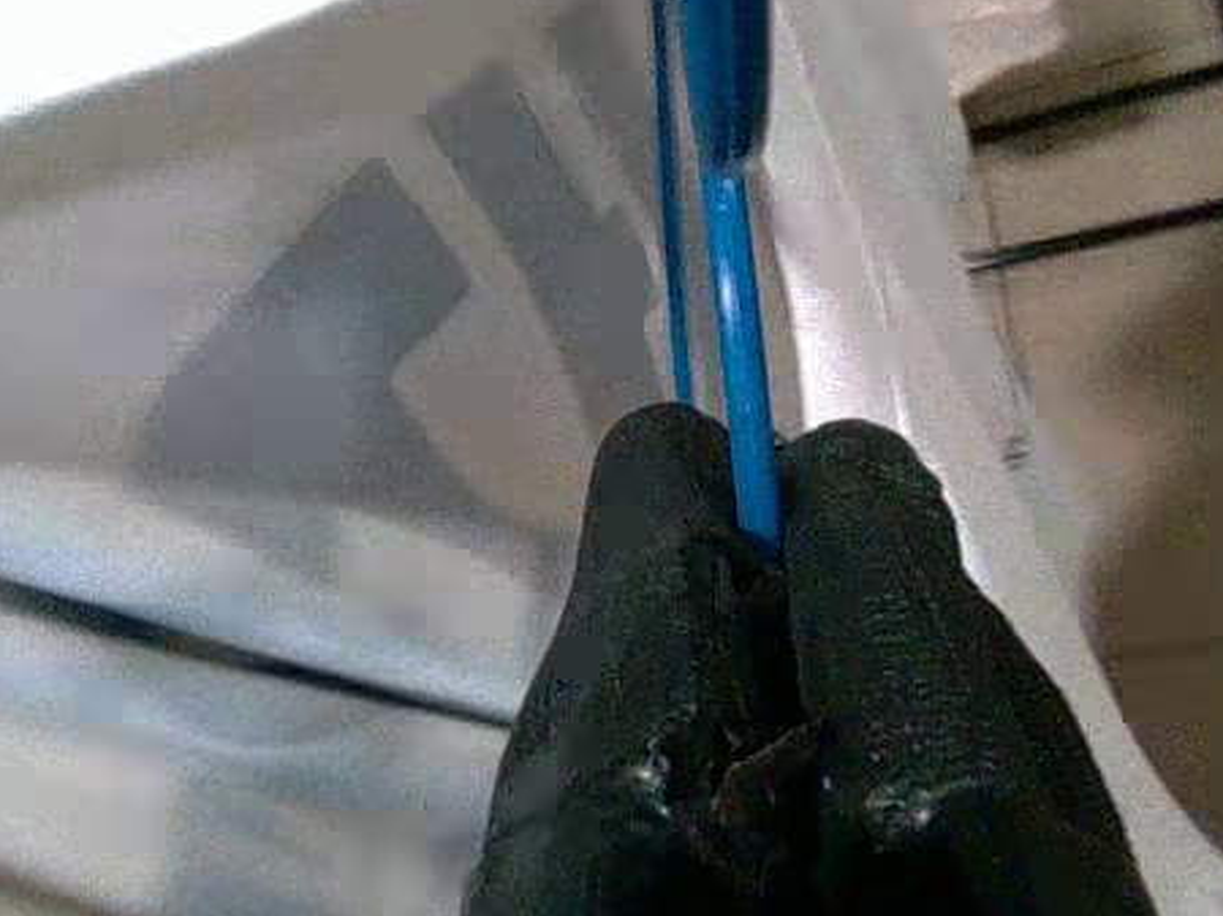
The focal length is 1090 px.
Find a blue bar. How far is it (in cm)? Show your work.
Pixel: (727, 186)
Edge pixels: (723, 173), (763, 546)
Size in the image = sqrt((763 - 723)^2 + (546 - 173)^2) = 375 px
Physical size: about 2.9 cm
Depth = focal length * physical size / size in the image = 1090 * 2.9 / 375 = 8.4 cm
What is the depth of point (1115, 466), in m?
0.875
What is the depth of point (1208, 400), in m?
0.867
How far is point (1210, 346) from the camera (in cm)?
87.9
